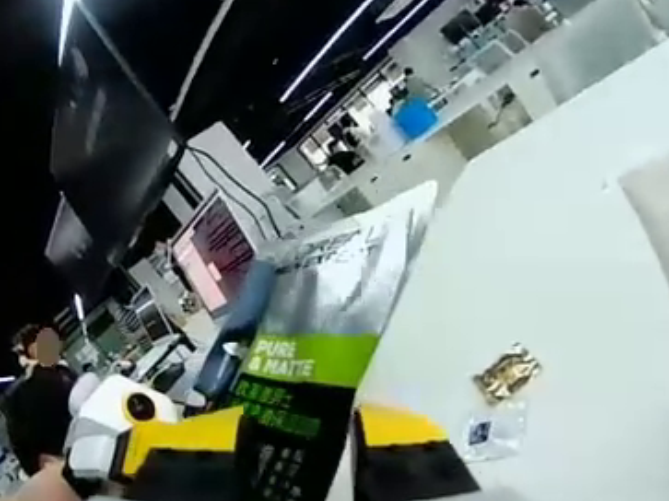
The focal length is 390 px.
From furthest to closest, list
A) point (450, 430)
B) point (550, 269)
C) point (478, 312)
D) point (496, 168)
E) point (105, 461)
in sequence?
point (496, 168), point (478, 312), point (550, 269), point (450, 430), point (105, 461)

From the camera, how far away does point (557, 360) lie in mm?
311

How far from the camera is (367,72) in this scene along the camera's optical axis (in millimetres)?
5085

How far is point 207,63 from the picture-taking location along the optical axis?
3.363m

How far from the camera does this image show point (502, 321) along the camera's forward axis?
431 mm

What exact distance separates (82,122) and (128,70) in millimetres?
236

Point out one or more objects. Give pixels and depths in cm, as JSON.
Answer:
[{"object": "green-and-grey tube", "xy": [312, 367], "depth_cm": 12.5}]

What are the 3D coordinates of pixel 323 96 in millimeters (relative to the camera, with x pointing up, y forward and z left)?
(2130, 5079, 127)

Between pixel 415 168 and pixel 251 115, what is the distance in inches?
121.26

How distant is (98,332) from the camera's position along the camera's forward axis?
387.5cm

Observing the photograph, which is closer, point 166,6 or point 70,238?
point 70,238

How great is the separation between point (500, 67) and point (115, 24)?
2993mm

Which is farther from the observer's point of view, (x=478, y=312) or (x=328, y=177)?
(x=328, y=177)

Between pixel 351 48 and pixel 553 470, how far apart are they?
18.615 ft

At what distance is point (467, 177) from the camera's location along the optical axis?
3.416 ft

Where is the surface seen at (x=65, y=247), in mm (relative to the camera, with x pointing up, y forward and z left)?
(3, 1350, 1127)

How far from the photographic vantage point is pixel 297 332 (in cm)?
13.9

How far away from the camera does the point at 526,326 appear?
1.271 ft
